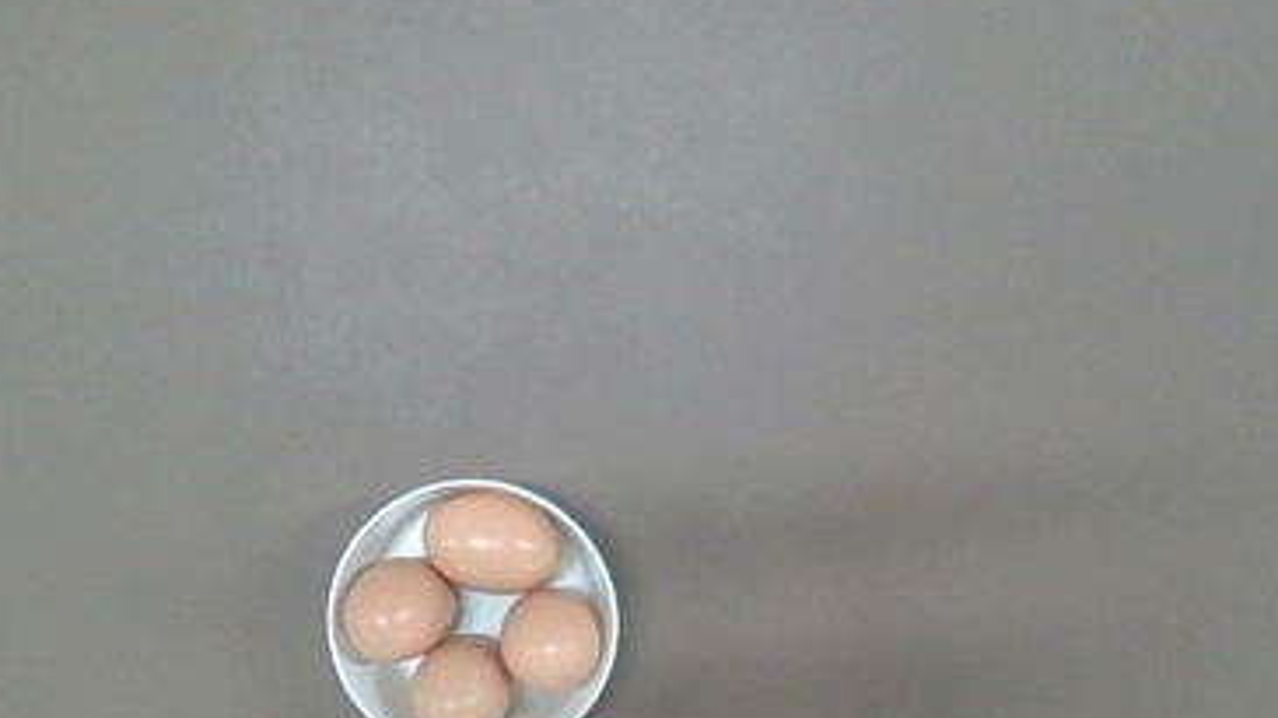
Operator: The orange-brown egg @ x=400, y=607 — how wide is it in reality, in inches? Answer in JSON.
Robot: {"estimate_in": 1.7}
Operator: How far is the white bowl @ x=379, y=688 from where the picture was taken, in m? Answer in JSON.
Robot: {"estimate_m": 0.568}
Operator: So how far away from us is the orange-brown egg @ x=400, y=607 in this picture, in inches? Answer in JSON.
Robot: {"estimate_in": 21.7}
